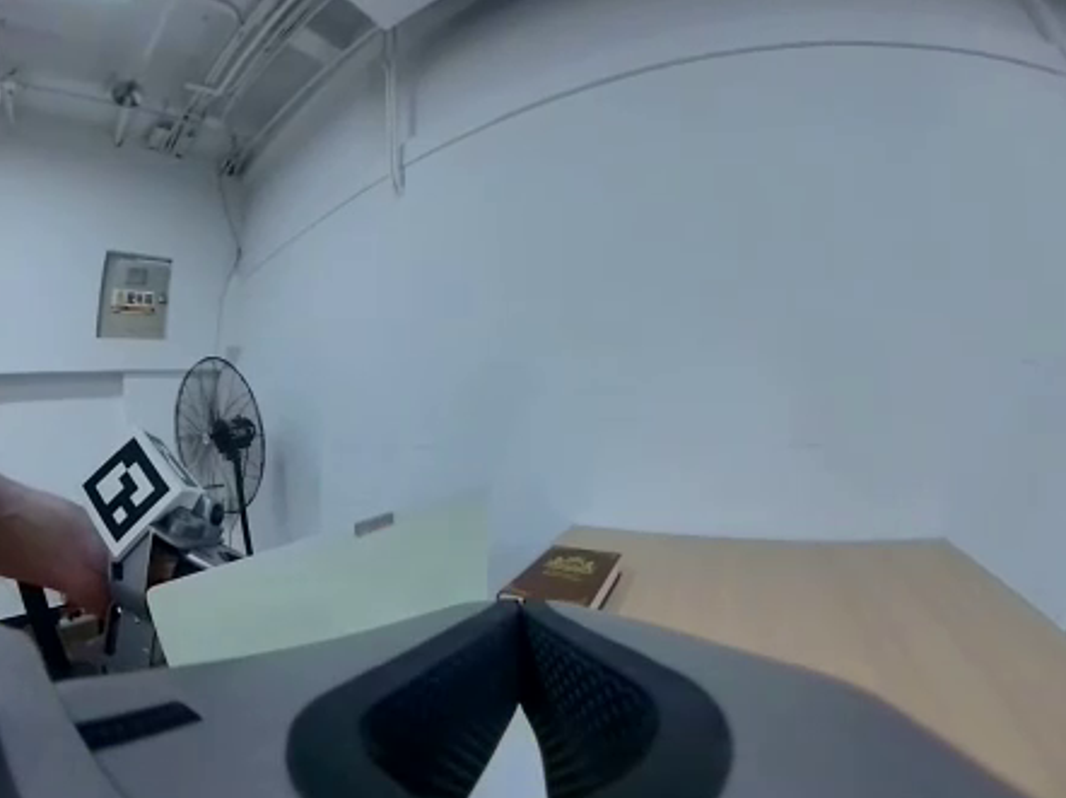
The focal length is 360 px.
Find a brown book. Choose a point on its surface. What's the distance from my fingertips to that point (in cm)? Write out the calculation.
Where the fingertips would meet: pixel (503, 598), depth: about 10.7 cm
Brown book: pixel (577, 577), depth: about 61.4 cm
Ahead = object depth - fingertip depth = 61.4 - 10.7 = 50.7 cm
Right of the fingertips: about 9.7 cm
Down from the fingertips: about 21.2 cm
Straight-line distance = sqrt(ahead^2 + right^2 + down^2) = sqrt(50.7^2 + 9.7^2 + 21.2^2) = 55.8 cm
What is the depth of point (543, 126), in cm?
99.6
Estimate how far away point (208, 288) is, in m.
1.941
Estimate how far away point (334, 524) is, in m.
1.616
